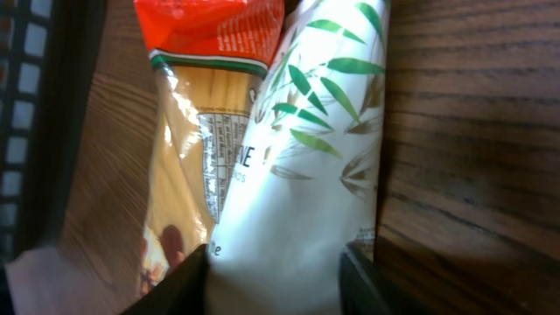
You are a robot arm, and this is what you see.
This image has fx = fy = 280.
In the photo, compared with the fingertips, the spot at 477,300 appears lower.
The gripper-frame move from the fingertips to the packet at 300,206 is 0.7 cm to the right, 2.1 cm up and 0.2 cm forward.
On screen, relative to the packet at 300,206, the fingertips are lower.
